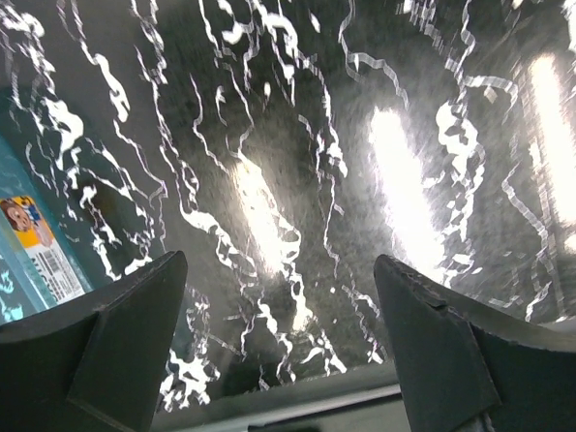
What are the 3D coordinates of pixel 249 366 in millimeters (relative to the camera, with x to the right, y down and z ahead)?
(-37, 143, 357)

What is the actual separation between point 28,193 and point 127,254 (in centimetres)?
9.5

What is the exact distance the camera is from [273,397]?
366 millimetres

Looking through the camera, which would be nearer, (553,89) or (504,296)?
(553,89)

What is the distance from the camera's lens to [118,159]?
0.319 m

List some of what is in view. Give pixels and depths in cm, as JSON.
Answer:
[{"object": "tabletop", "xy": [292, 123], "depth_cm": 29.8}]

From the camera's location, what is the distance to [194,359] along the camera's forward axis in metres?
0.361

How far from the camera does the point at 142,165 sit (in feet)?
1.043

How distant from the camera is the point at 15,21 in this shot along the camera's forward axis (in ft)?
0.980

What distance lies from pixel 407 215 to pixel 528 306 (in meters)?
0.132

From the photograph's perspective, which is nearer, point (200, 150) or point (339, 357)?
point (200, 150)

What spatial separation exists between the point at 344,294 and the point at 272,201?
0.103m

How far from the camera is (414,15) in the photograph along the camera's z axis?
0.272 meters

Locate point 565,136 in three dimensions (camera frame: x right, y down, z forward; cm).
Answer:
(21.0, -6.0, 28.3)

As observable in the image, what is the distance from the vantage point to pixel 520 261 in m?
0.309

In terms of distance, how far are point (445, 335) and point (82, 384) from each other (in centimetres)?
7.9

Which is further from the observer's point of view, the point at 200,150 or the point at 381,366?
the point at 381,366

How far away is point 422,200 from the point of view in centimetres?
30.4
